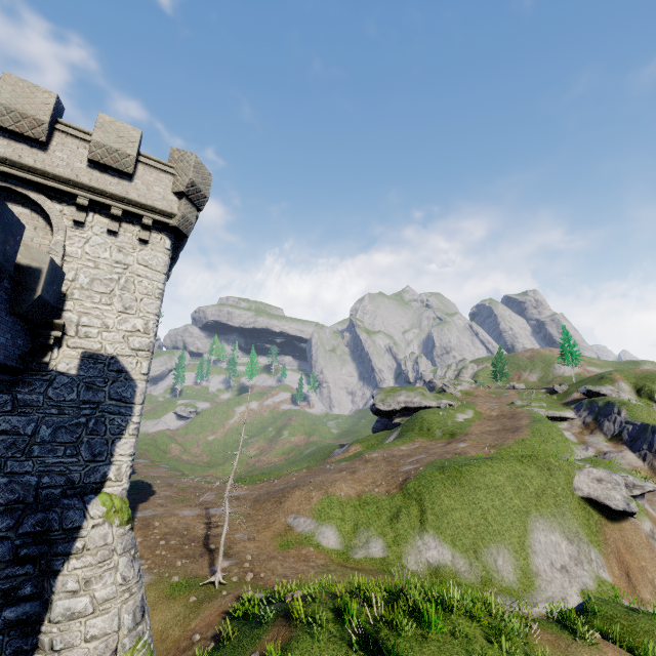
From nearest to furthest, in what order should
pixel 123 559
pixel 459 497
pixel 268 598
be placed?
pixel 123 559 → pixel 268 598 → pixel 459 497

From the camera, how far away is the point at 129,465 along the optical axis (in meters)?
11.0

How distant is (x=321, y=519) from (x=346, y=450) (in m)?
23.3

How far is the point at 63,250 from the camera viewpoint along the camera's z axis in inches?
431

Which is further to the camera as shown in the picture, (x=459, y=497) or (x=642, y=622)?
(x=459, y=497)

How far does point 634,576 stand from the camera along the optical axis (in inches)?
752

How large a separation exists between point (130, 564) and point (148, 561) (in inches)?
322

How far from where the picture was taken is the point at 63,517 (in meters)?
9.42

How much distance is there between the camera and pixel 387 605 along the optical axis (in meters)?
10.2

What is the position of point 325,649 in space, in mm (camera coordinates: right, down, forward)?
(-67, 8396, 8570)

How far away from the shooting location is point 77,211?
11414 mm

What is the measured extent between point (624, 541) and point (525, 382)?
196 ft

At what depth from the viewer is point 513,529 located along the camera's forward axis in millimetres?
20625

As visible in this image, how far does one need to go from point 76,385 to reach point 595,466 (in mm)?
30046

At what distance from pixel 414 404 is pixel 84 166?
49.1m

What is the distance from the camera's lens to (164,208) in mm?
12656

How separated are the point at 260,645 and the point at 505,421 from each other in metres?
37.6

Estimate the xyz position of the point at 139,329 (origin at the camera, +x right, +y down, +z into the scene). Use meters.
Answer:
(-6.81, 0.06, 11.88)

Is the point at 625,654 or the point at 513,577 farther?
the point at 513,577

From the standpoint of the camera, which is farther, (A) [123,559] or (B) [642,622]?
(B) [642,622]

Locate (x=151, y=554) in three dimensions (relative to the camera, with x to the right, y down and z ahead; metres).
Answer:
(-9.24, 11.81, 17.14)

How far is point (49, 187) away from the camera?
10.9 meters

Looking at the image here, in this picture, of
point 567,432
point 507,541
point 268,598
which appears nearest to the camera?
point 268,598
